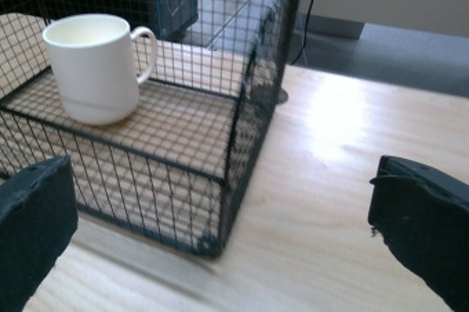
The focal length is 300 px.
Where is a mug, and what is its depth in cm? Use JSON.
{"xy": [98, 66], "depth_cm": 27.4}
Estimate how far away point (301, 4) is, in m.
1.42
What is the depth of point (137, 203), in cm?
26.5
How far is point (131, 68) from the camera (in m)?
0.31
